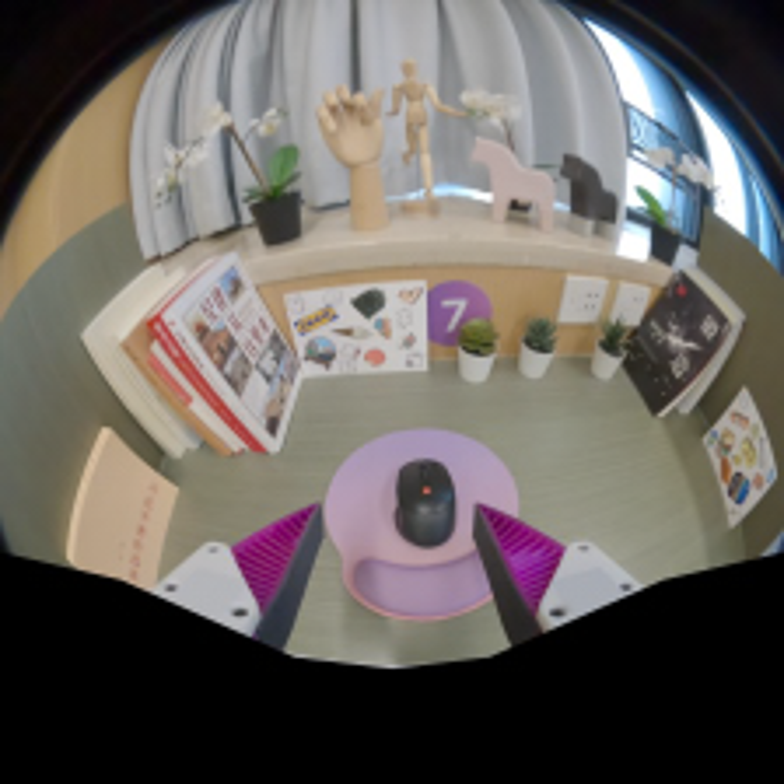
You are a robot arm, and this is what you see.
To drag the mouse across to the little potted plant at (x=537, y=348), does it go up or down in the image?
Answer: up
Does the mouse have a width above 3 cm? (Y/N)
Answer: Y
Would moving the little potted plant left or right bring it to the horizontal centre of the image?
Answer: left
